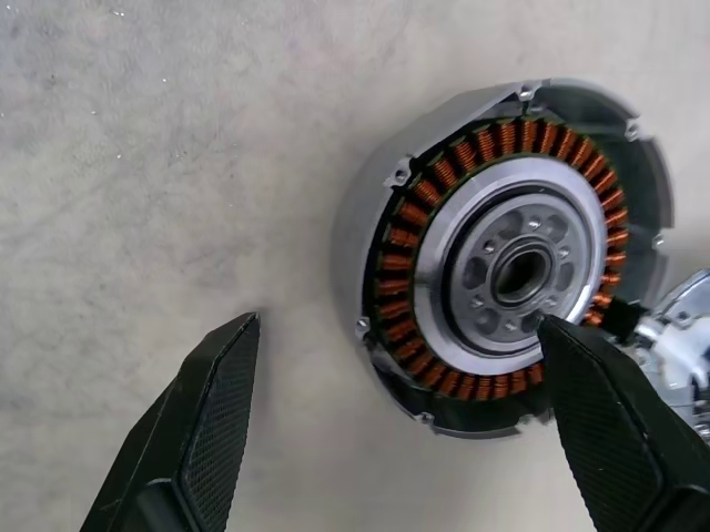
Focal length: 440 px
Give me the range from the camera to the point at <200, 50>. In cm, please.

I'd estimate 9.6 cm.

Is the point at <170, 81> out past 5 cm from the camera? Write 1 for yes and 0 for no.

1

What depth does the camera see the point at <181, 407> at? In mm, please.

About 69 mm from the camera.

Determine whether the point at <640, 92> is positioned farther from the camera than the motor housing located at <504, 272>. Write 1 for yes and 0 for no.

1

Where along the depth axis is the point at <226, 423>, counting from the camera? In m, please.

That's 0.079 m.

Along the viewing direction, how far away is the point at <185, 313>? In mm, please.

Its depth is about 107 mm.

